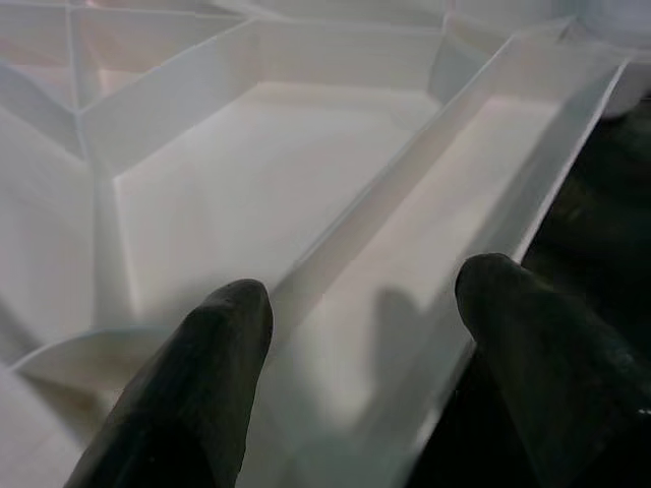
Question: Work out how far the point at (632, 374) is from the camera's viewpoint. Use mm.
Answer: ~58 mm

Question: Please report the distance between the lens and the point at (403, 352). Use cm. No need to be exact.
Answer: ~13 cm

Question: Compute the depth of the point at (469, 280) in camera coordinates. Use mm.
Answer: ~97 mm

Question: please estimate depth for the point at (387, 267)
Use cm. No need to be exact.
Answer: ~16 cm

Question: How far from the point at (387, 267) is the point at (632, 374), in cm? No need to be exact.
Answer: ~10 cm

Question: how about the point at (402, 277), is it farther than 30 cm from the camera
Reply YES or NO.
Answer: NO

